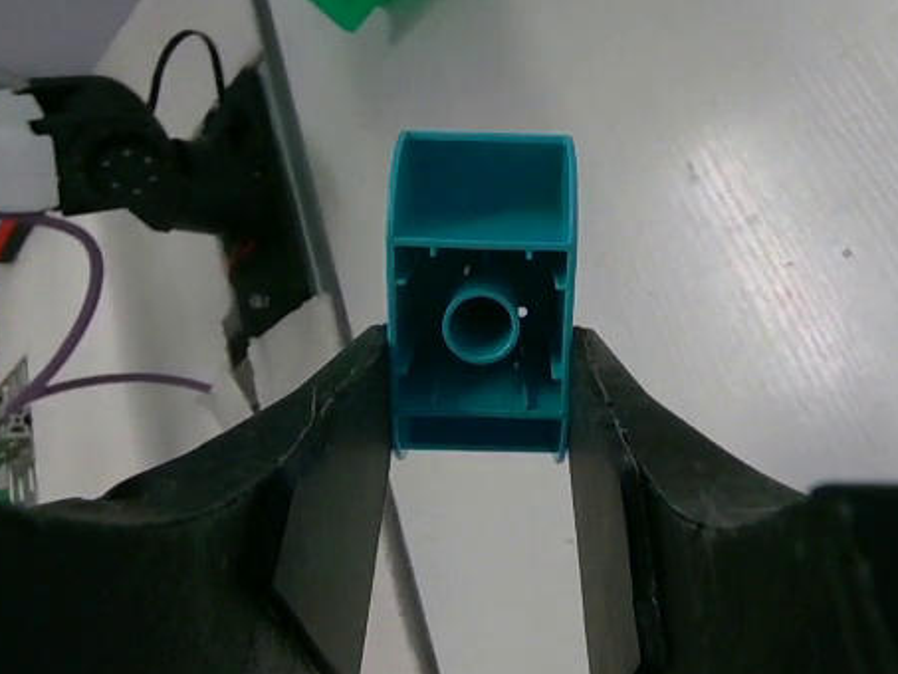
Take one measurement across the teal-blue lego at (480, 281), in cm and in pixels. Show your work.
Real size ~ 5.6 cm
Opposite edges: (475, 448), (485, 133)
Size in the image = sqrt((485 - 475)**2 + (448 - 133)**2) = 315 px
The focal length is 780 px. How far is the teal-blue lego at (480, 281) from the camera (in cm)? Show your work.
Distance = focal length * real size / size in the image = 780 * 5.6 / 315 = 13.9 cm
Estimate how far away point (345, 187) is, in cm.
50.7
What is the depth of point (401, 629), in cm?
41.9
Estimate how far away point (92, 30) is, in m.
0.760
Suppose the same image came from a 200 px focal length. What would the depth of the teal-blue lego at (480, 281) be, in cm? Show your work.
Distance = focal length * real size / size in the image = 200 * 5.6 / 315 = 3.6 cm
